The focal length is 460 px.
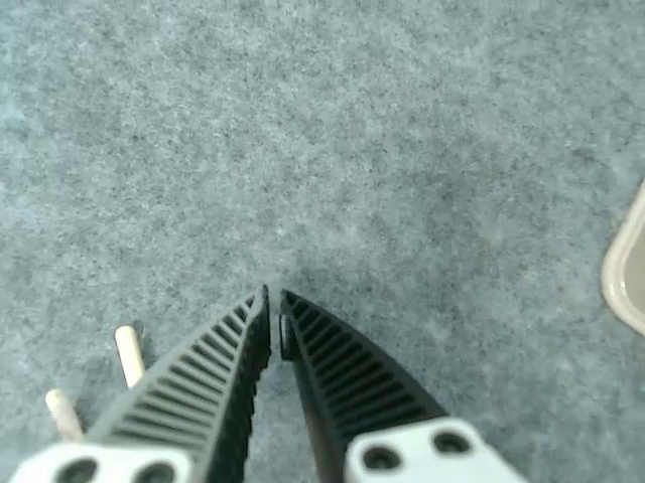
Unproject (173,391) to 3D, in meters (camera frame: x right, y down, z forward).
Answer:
(-0.027, 0.030, 0.090)

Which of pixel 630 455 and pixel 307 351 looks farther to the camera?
pixel 630 455

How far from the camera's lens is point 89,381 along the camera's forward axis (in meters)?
0.157

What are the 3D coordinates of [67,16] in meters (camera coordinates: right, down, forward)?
(-0.088, -0.080, 0.163)

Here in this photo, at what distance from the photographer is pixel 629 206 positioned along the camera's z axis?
180mm

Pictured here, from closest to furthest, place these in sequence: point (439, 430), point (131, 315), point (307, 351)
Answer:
1. point (439, 430)
2. point (307, 351)
3. point (131, 315)

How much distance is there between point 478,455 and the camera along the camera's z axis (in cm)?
7.2

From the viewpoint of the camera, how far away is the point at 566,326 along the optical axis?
173 millimetres

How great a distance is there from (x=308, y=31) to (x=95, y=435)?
0.150 m

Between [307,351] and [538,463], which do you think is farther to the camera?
[538,463]

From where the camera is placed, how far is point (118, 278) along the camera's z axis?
6.31 inches

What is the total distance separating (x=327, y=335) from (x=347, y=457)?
0.039 m

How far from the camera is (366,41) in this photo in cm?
17.4

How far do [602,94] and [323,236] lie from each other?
4.93 inches

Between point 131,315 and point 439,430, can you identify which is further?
point 131,315

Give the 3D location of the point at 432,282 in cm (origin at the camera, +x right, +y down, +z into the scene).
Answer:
(4.4, 1.6, 16.9)

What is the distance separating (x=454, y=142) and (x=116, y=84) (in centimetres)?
12.6

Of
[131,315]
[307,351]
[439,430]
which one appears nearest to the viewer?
[439,430]

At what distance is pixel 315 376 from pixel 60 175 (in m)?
0.122

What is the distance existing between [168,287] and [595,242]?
16.1cm

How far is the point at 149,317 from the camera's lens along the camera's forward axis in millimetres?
160

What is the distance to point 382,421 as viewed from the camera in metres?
0.082

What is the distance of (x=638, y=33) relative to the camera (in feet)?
0.613
